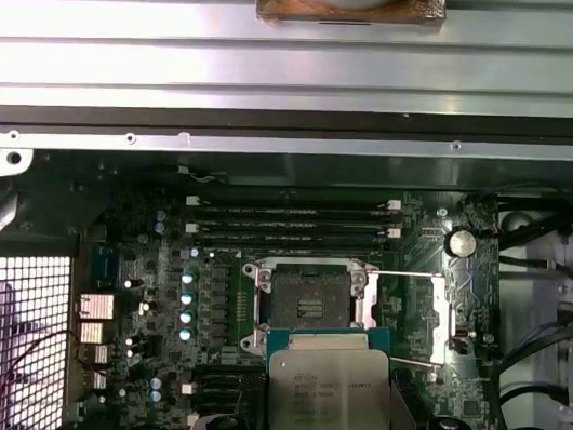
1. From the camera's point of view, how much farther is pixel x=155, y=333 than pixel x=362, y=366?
Around 0.175 m deeper.
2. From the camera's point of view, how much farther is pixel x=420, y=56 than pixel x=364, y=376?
Around 0.206 m deeper.
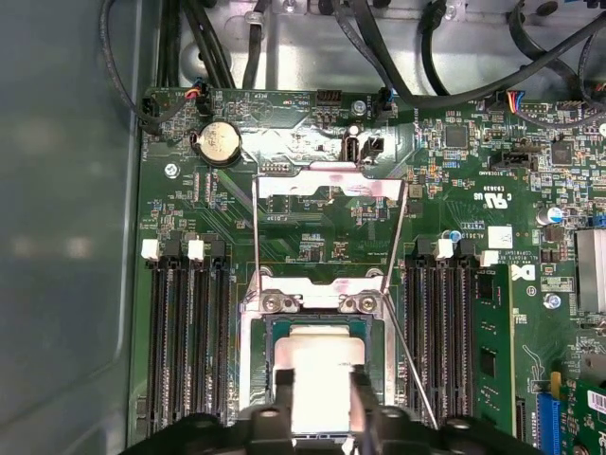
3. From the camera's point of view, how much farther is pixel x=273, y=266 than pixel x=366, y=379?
Around 0.042 m deeper.
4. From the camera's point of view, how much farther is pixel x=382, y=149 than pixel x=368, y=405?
Around 0.065 m deeper.
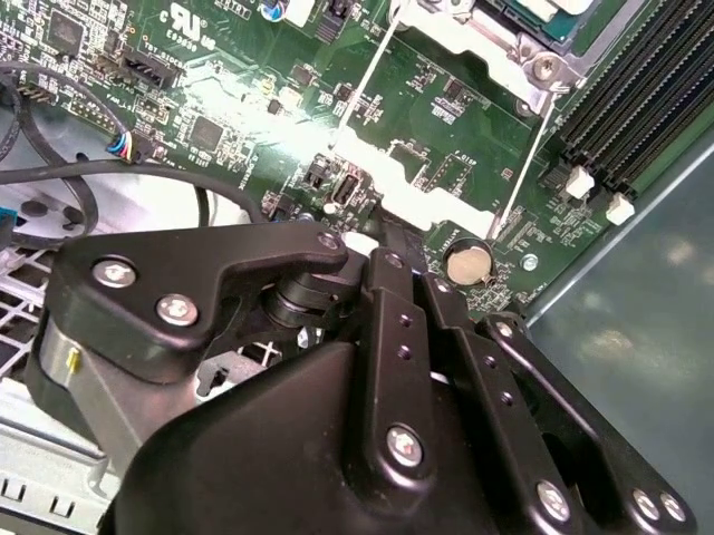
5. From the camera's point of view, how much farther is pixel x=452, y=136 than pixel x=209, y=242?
Around 0.081 m deeper.
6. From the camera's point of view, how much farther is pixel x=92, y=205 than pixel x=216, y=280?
Around 0.101 m deeper.
